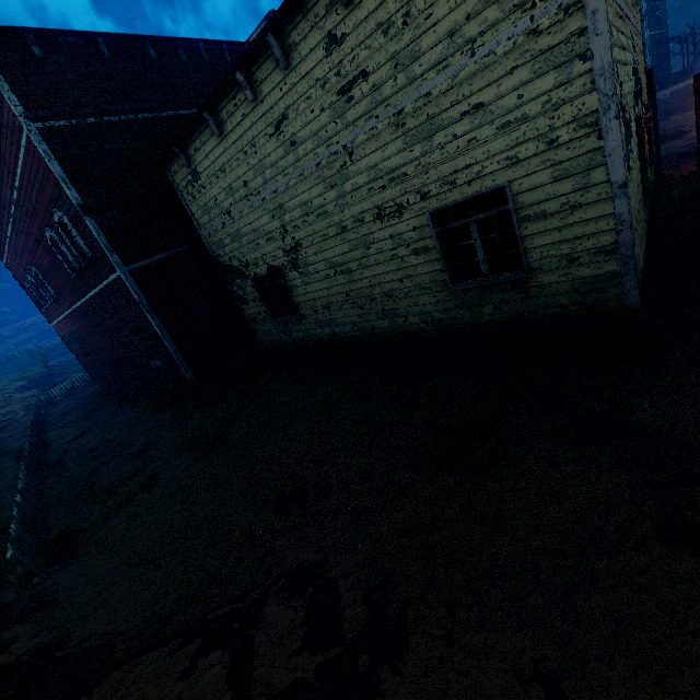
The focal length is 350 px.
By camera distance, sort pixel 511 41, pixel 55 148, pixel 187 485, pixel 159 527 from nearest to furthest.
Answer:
pixel 511 41
pixel 159 527
pixel 187 485
pixel 55 148

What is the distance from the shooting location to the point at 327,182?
7125 mm

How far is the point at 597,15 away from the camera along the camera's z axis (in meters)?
3.91

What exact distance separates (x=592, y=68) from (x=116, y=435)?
16.3 m

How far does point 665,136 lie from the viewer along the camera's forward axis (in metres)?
22.3

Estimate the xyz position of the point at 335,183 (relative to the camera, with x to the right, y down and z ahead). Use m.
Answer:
(-0.30, -3.35, 7.02)

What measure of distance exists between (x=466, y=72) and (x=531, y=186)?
1.81m

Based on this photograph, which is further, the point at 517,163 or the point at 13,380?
the point at 13,380

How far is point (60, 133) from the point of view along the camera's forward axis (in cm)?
954

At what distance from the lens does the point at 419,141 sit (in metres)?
5.70

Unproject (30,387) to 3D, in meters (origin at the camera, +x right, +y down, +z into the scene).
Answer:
(-34.85, 4.11, 38.12)

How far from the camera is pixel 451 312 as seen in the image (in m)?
7.01

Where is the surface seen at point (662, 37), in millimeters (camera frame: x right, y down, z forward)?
(31087, -31087, 34844)

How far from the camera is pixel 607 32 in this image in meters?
3.93

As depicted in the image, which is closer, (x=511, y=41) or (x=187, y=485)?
(x=511, y=41)

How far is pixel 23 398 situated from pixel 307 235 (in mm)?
35431

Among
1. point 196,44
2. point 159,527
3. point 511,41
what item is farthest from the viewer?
point 196,44

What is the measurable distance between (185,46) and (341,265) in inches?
431

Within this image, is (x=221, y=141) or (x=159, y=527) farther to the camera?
(x=221, y=141)

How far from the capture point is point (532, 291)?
5.88 m

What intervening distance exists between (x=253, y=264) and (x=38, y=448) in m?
13.5

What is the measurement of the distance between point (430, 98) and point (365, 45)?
136 centimetres

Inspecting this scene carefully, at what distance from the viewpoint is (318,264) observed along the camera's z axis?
8.46 m
